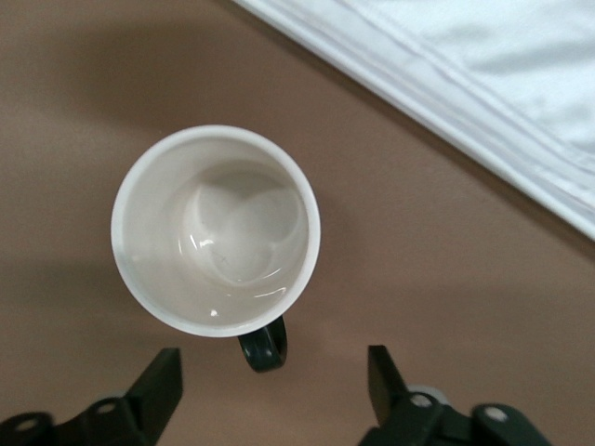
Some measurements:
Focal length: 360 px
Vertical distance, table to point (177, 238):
40 mm
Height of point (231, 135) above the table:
99 mm
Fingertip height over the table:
80 mm
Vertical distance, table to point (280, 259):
20 mm
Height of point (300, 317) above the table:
0 mm
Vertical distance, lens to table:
243 mm
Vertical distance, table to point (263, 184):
22 mm
